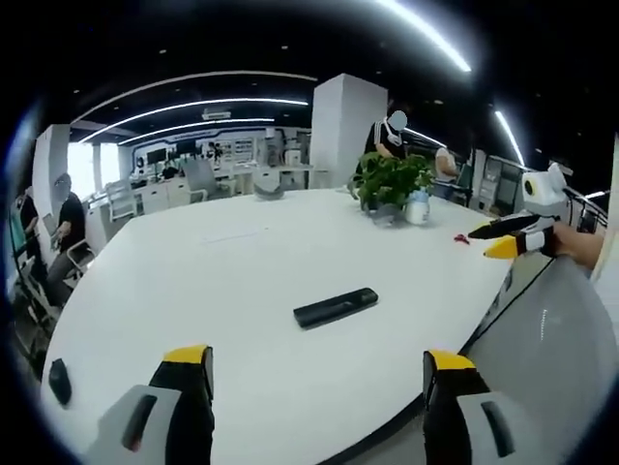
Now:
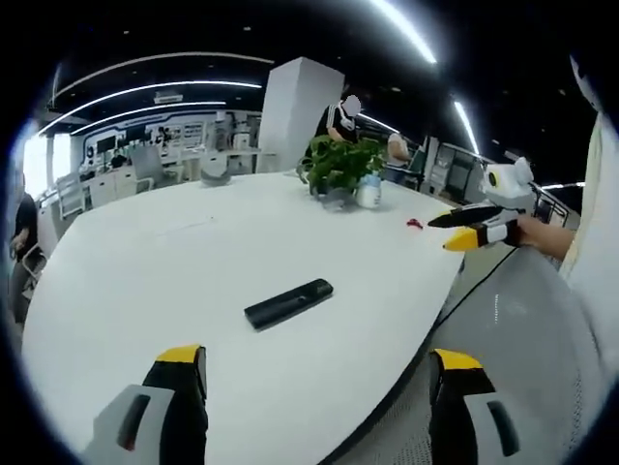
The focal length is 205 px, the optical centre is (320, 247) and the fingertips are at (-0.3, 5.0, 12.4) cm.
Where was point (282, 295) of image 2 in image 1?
[329, 300]
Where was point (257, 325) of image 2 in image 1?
[304, 325]
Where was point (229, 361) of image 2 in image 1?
[272, 356]
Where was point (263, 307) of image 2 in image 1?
[311, 309]
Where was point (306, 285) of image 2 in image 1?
[352, 292]
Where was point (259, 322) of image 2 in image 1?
[306, 322]
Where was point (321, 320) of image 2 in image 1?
[365, 325]
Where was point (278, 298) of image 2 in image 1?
[325, 302]
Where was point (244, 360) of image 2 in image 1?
[287, 356]
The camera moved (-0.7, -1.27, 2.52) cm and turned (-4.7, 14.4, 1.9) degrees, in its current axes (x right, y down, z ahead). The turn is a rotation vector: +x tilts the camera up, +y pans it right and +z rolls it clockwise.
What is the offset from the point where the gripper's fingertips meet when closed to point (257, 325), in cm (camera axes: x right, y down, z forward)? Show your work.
Match in image 1: (304, 325)
Lens distortion: too large to triangulate
Depth: about 25.7 cm
Right of the camera: about -8.6 cm
Down from the camera: about 10.7 cm
From the fingertips = (right, down, depth) - fingertips = (-8.6, 10.7, 25.7) - (-0.3, 5.0, 12.4) = (-8.3, 5.7, 13.3) cm
Between the fingers? no
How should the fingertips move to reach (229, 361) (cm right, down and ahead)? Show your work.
Match in image 1: (272, 356)
Lens distortion: too large to triangulate
Depth: about 21.0 cm
Right of the camera: about -11.4 cm
Down from the camera: about 14.4 cm
From the fingertips = (right, down, depth) - fingertips = (-11.4, 14.4, 21.0) - (-0.3, 5.0, 12.4) = (-11.1, 9.4, 8.6) cm
Between the fingers? no
